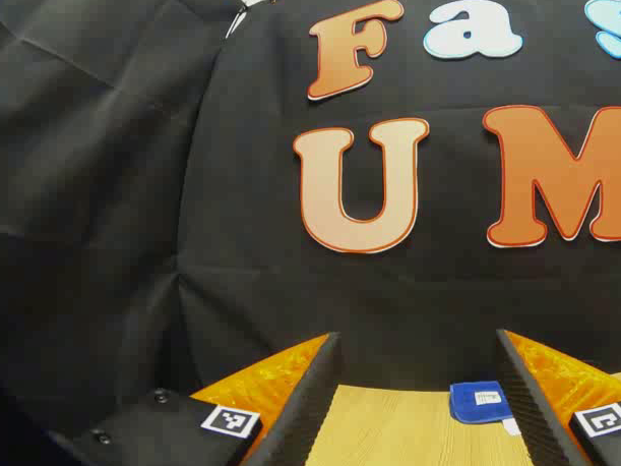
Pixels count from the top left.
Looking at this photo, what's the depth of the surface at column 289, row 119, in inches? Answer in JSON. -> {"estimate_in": 30.7}
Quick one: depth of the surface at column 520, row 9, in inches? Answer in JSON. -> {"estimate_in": 19.8}
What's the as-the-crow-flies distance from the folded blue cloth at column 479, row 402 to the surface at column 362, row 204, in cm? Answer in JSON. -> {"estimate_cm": 54.1}
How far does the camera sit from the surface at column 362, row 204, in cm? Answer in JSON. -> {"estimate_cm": 68.5}
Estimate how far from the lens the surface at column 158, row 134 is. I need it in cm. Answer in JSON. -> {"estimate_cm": 69.4}
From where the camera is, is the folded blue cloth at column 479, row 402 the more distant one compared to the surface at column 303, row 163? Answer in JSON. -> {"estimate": false}
